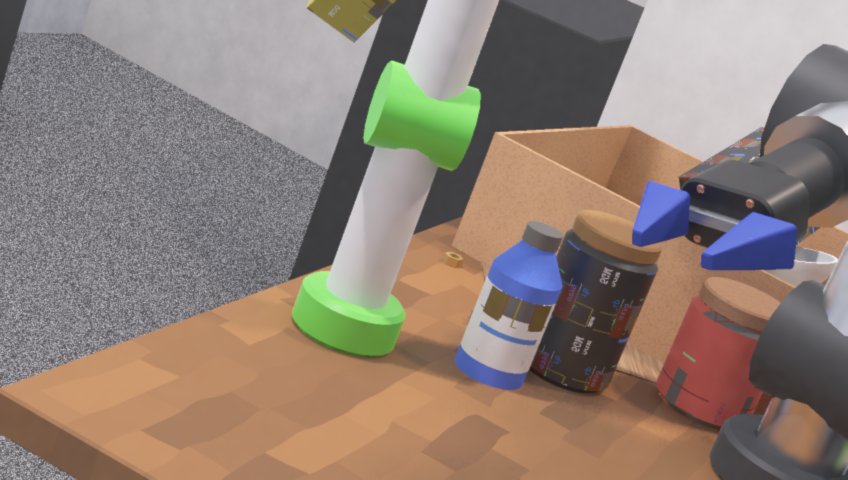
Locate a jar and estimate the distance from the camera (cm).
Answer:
[594,302], 135.3 cm

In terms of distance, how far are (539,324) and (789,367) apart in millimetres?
194

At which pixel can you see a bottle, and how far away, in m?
(513, 310), 1.313 m

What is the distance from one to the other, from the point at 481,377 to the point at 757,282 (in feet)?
0.955

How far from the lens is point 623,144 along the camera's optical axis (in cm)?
184.8

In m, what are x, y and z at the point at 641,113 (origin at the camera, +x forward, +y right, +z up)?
(2.086, 0.269, 0.156)

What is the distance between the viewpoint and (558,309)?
1.367 m

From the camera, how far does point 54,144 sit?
163.63 inches

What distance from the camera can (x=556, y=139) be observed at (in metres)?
1.703

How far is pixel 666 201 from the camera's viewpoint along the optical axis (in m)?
0.997

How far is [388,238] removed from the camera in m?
1.277

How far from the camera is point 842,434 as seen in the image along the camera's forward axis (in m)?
1.281

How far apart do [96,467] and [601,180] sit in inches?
36.68

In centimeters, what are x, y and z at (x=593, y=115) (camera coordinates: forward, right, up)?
(329.0, 33.0, 24.2)

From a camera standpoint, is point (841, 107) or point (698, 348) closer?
point (841, 107)

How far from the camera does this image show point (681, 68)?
205.8 cm

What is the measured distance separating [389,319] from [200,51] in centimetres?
377.3

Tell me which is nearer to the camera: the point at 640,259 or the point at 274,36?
the point at 640,259

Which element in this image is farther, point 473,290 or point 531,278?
point 473,290
